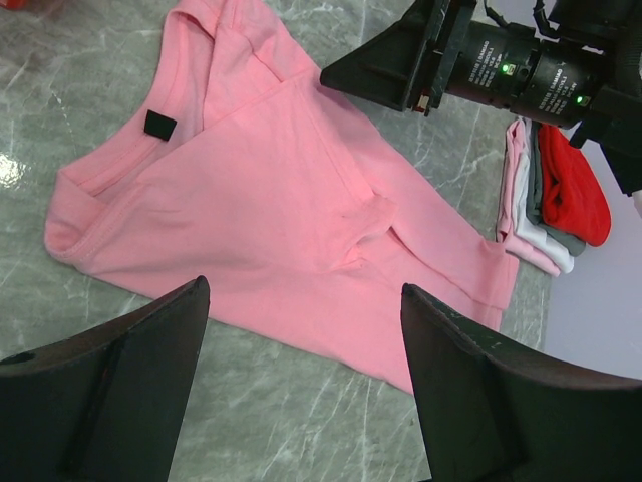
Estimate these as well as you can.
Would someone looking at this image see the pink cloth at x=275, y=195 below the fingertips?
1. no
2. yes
1
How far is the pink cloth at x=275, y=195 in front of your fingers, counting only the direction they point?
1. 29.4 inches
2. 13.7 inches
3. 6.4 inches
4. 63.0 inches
3
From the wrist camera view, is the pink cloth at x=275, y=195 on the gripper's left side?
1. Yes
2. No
1
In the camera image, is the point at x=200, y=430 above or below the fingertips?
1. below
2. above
1
